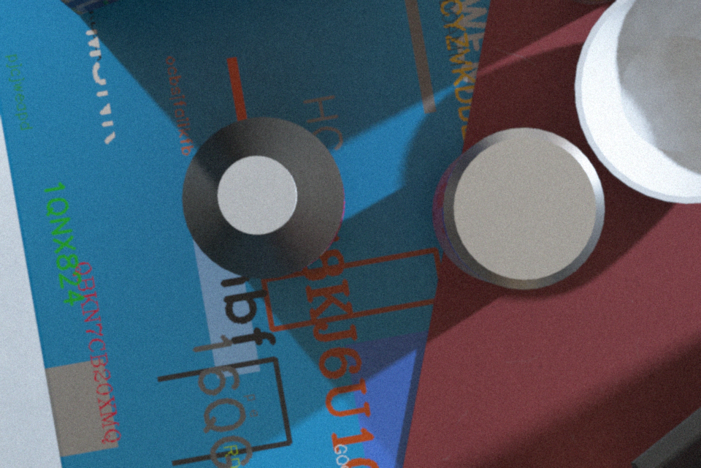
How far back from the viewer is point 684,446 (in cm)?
74.3

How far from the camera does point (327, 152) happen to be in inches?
32.38

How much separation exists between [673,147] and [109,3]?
0.891ft

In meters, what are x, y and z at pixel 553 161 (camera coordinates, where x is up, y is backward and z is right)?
(0.029, -0.821, 0.083)

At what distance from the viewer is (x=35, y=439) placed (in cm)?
175.5

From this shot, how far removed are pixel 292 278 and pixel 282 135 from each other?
14.7 cm

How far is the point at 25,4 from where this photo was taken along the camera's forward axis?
37.23 inches

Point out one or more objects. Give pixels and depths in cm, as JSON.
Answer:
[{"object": "can", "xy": [519, 209], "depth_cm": 82.1}]

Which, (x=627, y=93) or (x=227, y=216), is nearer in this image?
(x=227, y=216)

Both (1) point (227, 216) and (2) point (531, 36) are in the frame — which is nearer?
(1) point (227, 216)

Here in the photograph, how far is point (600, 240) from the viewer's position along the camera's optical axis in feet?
3.095

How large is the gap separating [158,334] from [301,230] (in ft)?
0.546

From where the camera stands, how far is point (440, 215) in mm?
853

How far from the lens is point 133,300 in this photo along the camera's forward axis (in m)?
0.945

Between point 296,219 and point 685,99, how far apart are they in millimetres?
235

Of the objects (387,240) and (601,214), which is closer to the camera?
(601,214)

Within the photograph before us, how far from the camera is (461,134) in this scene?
946 mm

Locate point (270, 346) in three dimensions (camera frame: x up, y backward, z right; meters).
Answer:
(-0.053, -0.945, -0.037)
